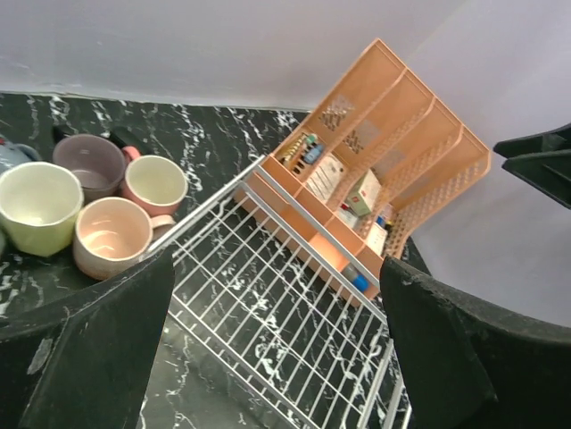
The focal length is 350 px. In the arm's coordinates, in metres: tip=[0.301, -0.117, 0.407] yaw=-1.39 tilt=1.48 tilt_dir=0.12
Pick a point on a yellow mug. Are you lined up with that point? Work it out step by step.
Yellow mug: pixel (40, 192)
Where the gripper would land if lowered vertically: (108, 382)
Gap right in the picture ≈ -0.137 m
Gap up in the picture ≈ 0.174 m
Picture right, in the arm's axes = (cos(yaw), sin(yaw)) = (cos(-1.39), sin(-1.39)) = (0.180, -0.984)
Picture up, in the arm's axes = (-sin(yaw), cos(yaw)) = (0.984, 0.180)
Move = gap right × picture right + gap up × picture up = -0.137 × (0.180, -0.984) + 0.174 × (0.984, 0.180) = (0.147, 0.166) m
New position = tip + move = (0.301, -0.117) + (0.147, 0.166) = (0.448, 0.049) m
Length of the move = √(0.147² + 0.166²) = 0.222 m
Lined up (within 0.02 m)? 0.222 ≥ 0.02, so no
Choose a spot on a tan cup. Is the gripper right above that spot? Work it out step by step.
Tan cup: pixel (113, 228)
Where the gripper would land if lowered vertically: (108, 382)
Gap right in the picture ≈ -0.049 m
Gap up in the picture ≈ 0.180 m
Picture right, in the arm's axes = (cos(yaw), sin(yaw)) = (cos(-1.39), sin(-1.39)) = (0.180, -0.984)
Picture up, in the arm's axes = (-sin(yaw), cos(yaw)) = (0.984, 0.180)
Move = gap right × picture right + gap up × picture up = -0.049 × (0.180, -0.984) + 0.180 × (0.984, 0.180) = (0.168, 0.081) m
New position = tip + move = (0.301, -0.117) + (0.168, 0.081) = (0.469, -0.036) m
Length of the move = √(0.168² + 0.081²) = 0.187 m
Lined up (within 0.02 m)? 0.187 ≥ 0.02, so no
